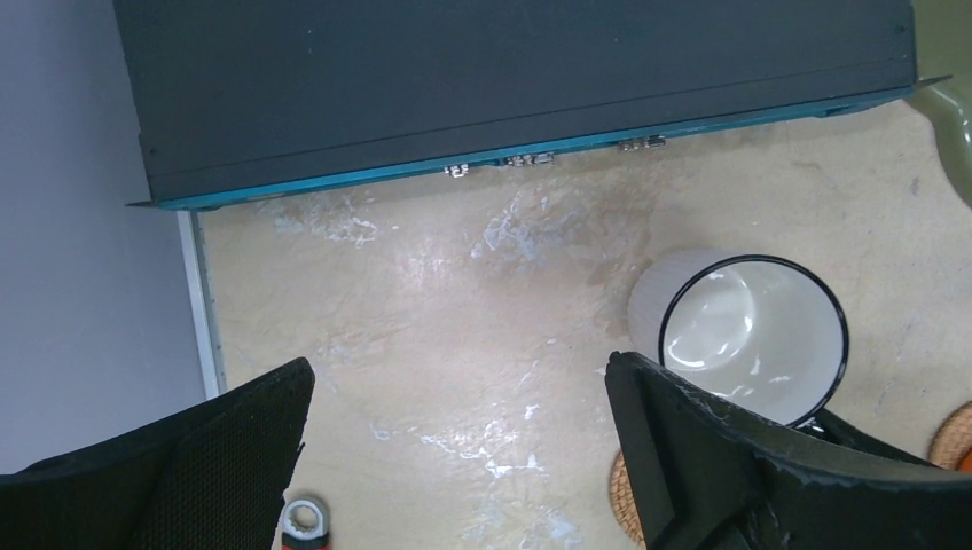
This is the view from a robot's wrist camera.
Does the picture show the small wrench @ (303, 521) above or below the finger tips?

The small wrench @ (303, 521) appears below the finger tips in the picture.

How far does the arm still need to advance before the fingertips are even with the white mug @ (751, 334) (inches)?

Estimated 4.4 inches.

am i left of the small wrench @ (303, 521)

no

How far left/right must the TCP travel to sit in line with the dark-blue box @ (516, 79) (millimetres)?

Roughly 21 millimetres right.

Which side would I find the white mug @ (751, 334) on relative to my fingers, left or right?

Should be right.

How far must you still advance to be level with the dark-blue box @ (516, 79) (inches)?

Something like 7.4 inches.

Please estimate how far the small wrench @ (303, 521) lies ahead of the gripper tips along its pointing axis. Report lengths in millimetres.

28 millimetres.

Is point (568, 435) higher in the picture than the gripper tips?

No.

